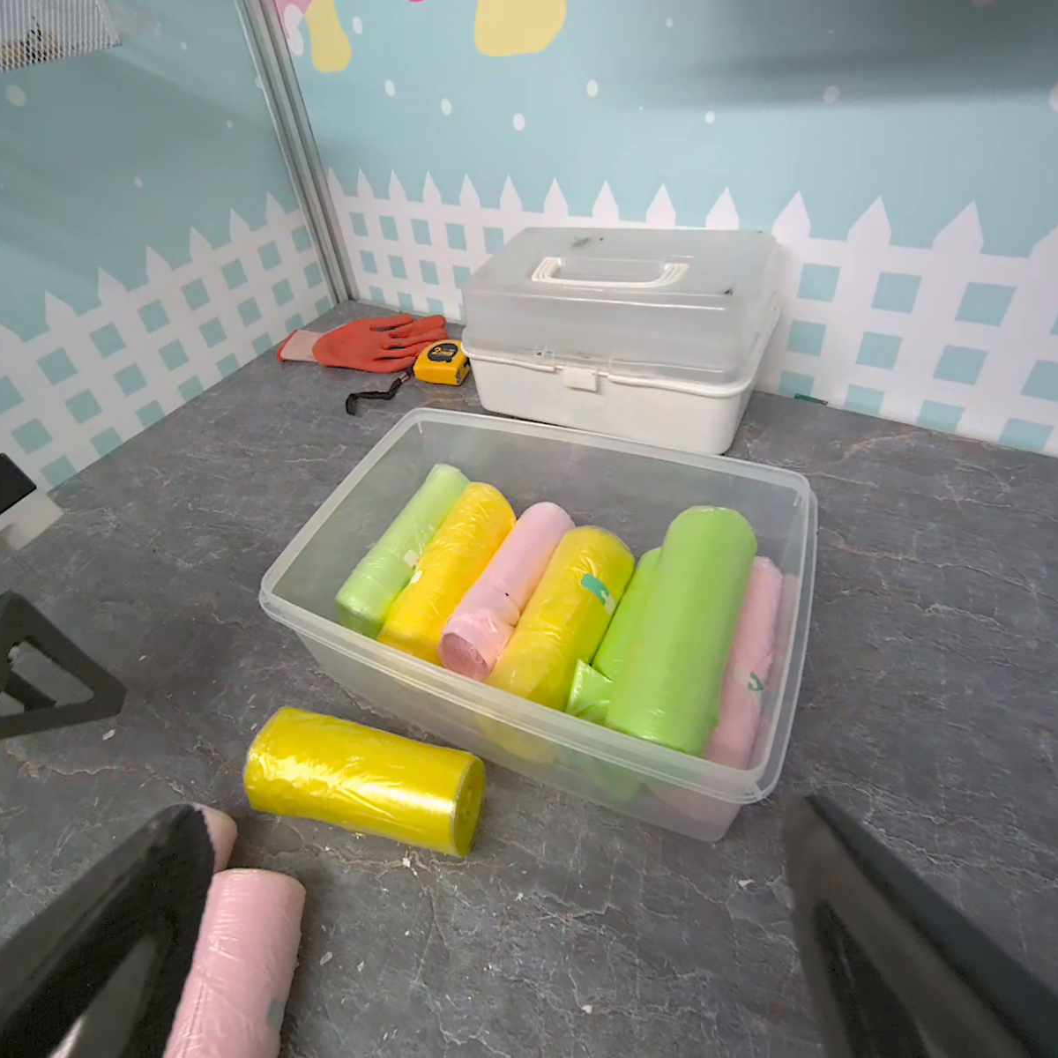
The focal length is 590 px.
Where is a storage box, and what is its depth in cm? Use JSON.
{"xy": [623, 487], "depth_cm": 43.1}
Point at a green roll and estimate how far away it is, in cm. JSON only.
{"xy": [665, 707], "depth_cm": 27.5}
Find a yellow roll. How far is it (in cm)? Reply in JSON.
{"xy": [330, 769], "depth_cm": 32.3}
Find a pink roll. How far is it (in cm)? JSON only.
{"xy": [482, 622], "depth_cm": 36.1}
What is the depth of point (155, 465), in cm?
65.3
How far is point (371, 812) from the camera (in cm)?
31.1
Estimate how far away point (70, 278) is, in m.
0.657
